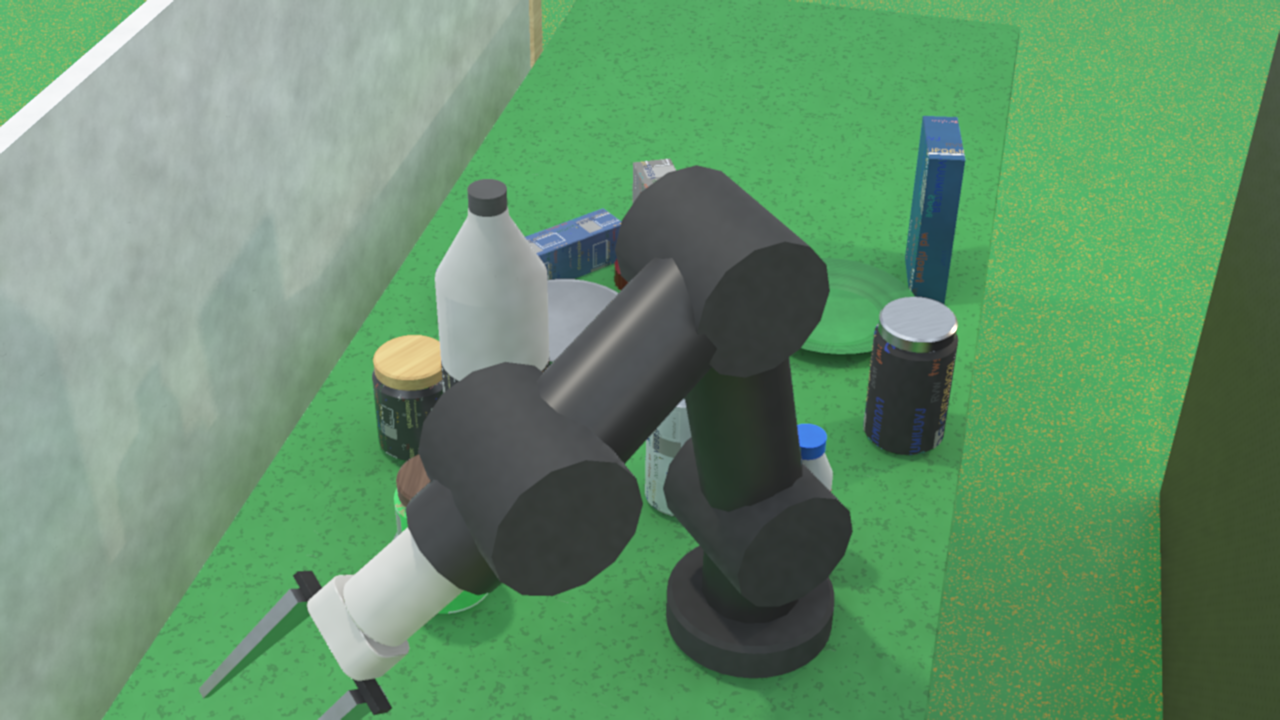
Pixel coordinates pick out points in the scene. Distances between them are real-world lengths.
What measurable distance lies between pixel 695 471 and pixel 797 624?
14.7cm

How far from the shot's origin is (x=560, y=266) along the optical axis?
1.702 m

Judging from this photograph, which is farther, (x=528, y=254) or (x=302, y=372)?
(x=302, y=372)

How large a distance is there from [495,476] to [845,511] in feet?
1.141

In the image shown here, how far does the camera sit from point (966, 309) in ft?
5.536

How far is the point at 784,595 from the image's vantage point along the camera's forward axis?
124.3cm

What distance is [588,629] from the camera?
4.329 feet

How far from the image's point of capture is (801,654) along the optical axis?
1275 millimetres

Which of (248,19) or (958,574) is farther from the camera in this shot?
(958,574)

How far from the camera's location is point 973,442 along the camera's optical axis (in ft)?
8.961

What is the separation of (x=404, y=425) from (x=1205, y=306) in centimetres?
204.0

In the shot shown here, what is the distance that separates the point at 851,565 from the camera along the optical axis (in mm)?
1382

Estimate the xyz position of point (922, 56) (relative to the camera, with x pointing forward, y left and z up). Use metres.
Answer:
(2.153, -0.366, 0.393)

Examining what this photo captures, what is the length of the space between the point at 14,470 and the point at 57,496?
72 mm

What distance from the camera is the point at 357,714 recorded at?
1.071 m

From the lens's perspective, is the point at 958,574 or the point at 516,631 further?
the point at 958,574

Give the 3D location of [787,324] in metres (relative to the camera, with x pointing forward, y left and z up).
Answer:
(1.086, -0.096, 0.023)

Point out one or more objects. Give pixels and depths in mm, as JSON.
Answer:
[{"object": "box", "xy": [934, 207], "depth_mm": 1625}]
